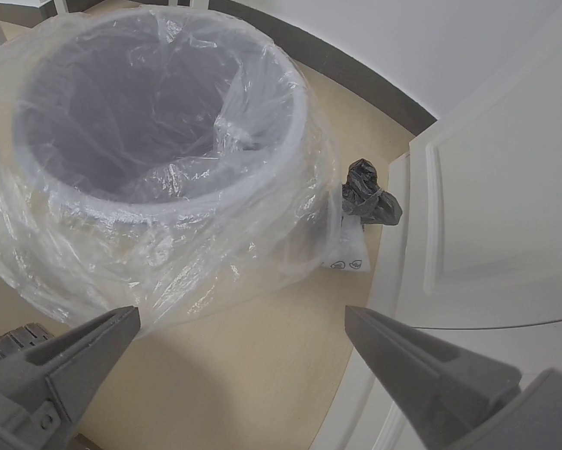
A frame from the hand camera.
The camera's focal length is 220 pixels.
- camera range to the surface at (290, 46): 51.3 centimetres.
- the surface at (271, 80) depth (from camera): 17.1 centimetres.
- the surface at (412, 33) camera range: 39.4 centimetres.
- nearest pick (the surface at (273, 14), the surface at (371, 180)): The surface at (371, 180).
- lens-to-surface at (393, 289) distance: 36.8 centimetres.
